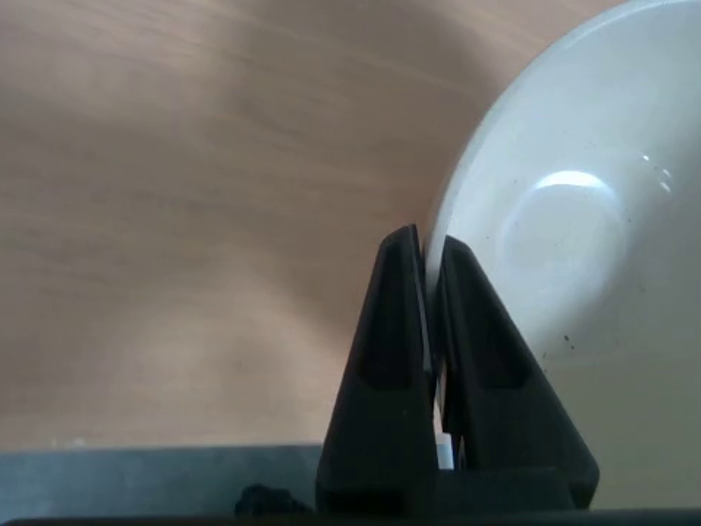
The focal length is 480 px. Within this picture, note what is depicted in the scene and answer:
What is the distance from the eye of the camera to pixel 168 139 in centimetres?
16.5

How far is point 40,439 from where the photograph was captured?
0.135m

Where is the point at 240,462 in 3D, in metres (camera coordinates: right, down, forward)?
(-0.035, 0.065, 0.157)

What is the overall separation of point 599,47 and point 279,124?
0.111 m

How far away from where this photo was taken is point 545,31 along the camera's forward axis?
0.250 metres

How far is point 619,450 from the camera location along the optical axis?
145 mm

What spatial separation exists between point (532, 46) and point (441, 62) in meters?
0.064

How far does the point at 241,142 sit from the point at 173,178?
0.028 meters

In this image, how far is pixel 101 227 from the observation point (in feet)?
0.496

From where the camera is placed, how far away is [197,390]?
5.98 inches

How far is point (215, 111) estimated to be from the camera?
0.568ft

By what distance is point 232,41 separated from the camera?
7.16 inches

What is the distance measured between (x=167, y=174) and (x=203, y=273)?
3.5 centimetres

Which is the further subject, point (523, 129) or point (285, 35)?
point (285, 35)

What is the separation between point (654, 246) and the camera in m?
0.161

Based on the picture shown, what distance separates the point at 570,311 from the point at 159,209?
0.475ft

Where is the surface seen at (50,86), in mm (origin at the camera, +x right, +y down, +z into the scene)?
(-92, -54, 154)

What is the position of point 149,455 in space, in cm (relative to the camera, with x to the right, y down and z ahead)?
(-6.0, 5.8, 14.7)

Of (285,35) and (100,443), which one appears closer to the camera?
(100,443)

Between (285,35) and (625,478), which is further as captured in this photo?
(285,35)

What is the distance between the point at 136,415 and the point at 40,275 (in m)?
0.049
